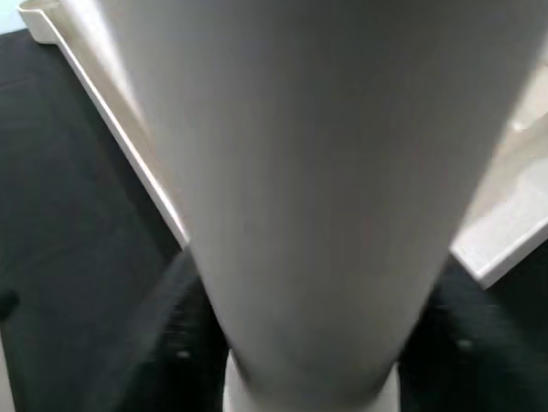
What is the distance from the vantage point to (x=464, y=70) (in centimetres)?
4.0

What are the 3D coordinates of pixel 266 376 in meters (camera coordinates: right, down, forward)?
(-0.001, 0.029, 0.064)

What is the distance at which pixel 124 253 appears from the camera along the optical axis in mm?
236

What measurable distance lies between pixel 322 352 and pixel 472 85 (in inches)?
1.72

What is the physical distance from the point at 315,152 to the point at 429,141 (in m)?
0.014

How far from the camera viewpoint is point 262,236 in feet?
0.176

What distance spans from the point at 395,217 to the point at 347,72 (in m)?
0.021

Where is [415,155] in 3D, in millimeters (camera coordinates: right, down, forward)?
(17, -6, 45)

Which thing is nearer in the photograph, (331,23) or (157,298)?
(331,23)

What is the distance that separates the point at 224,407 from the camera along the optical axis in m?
0.077

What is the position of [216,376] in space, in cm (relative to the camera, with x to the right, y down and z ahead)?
(-1.1, 3.1, 6.7)

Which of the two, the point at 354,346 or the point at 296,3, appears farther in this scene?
the point at 354,346

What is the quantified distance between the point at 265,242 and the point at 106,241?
21.9 cm

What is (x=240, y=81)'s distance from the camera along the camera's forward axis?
0.042m

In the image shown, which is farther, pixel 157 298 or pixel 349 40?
pixel 157 298

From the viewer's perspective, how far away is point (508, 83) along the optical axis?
4.2 cm

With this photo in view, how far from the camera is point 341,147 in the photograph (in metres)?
0.044

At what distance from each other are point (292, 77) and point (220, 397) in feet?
0.201

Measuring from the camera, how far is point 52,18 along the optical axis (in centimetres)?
36.9

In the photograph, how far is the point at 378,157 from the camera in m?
0.045
